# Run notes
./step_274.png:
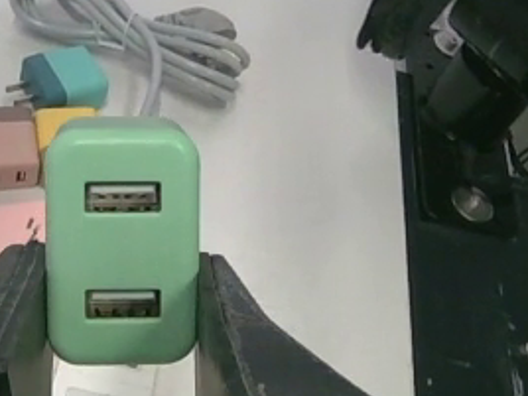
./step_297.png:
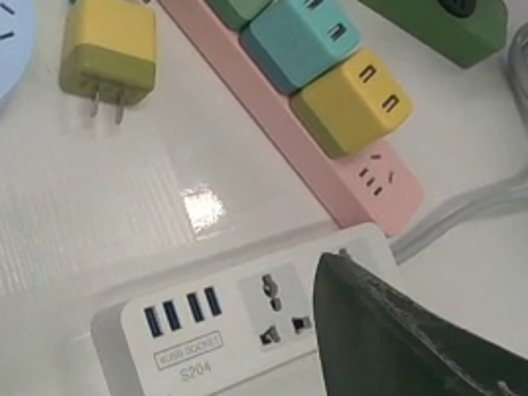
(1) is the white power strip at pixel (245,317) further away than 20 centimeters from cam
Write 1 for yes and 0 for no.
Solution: 1
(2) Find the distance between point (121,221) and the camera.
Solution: 35.8 centimeters
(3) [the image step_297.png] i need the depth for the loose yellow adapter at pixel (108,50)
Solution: 34.8 centimeters
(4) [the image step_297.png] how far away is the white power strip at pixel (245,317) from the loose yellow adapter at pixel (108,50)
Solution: 13.6 centimeters
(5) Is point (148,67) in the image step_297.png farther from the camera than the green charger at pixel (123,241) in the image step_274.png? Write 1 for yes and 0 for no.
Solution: 1
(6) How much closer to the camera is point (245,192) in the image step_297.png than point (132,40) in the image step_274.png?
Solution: 11.1 centimeters
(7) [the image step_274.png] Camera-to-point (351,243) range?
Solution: 51.1 centimeters
